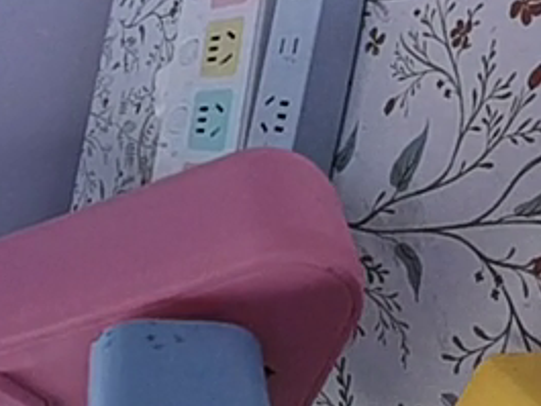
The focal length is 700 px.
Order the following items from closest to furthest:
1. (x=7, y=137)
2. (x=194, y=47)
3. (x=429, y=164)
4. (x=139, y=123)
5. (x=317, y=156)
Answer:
(x=429, y=164) < (x=317, y=156) < (x=194, y=47) < (x=139, y=123) < (x=7, y=137)

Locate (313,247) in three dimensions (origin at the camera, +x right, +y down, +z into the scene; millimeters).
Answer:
(7, 7, 108)

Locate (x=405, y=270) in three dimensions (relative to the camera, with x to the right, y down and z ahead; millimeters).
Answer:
(56, 28, 287)

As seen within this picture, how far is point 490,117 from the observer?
0.256m

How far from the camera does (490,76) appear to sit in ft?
0.847

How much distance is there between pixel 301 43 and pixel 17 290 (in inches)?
9.44

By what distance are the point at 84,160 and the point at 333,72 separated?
44.6 cm

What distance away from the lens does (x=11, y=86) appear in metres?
0.737

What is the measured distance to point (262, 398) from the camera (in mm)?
95

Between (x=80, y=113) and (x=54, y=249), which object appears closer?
(x=54, y=249)

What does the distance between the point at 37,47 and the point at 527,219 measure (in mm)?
647

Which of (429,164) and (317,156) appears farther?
(317,156)

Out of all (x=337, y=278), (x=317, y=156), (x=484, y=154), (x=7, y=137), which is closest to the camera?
(x=337, y=278)

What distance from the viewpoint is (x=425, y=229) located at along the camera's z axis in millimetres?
279

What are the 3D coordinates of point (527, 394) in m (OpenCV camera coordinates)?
(0.063, 0.047, 0.159)

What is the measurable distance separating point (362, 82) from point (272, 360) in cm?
23.1

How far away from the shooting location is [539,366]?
17.4 cm

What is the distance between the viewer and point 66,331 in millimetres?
107

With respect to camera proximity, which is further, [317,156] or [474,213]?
[317,156]

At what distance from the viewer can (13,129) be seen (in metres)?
0.745

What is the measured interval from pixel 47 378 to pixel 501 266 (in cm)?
17.7

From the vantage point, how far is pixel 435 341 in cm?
26.5

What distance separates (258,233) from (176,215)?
0.017 meters
